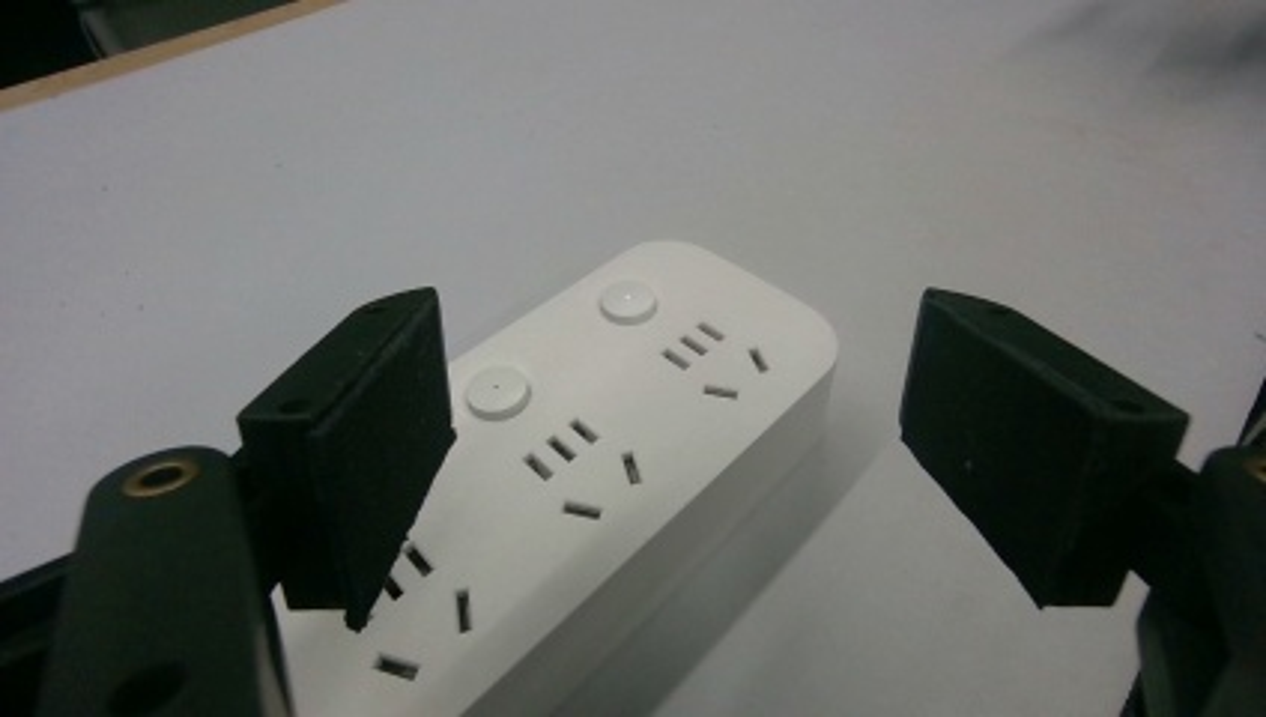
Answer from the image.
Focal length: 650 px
gripper aperture needed for the round button @ (500,389)? Reply in plain English.
Answer:
The physical width of the round button @ (500,389) comes out to 15mm.
Q: distance between the power strip @ (640,401) and the round button @ (500,389)? Reply in plain English.
Answer:
The distance separating the power strip @ (640,401) and the round button @ (500,389) is roughly 33mm.
How much distance separates the camera from the round button @ (500,389)? Reply in plain English.
Answer:
By my estimate, the round button @ (500,389) is 151mm from the camera.
How far is the power strip @ (640,401) from where the picture was taken? Reply in plain English.
Answer:
The power strip @ (640,401) lies at roughly 149mm from the camera.
